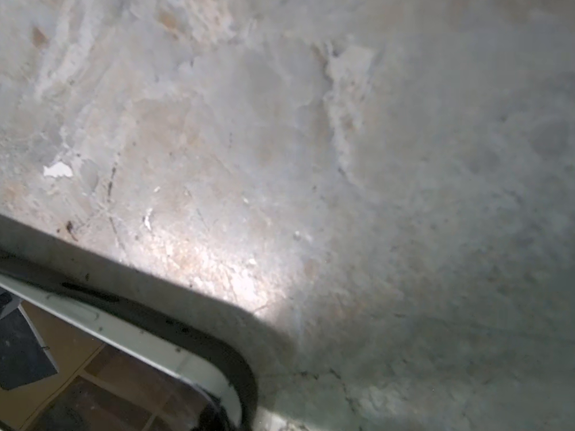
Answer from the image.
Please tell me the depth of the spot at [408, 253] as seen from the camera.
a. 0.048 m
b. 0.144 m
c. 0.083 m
c.
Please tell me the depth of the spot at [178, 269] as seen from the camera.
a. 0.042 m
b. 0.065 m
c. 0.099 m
c.
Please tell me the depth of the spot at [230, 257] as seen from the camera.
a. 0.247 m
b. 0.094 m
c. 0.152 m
b.
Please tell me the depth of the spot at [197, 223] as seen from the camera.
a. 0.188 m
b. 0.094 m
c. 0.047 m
b.
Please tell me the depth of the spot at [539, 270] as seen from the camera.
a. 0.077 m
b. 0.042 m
a.
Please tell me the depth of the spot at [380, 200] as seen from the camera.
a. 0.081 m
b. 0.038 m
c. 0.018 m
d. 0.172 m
a.
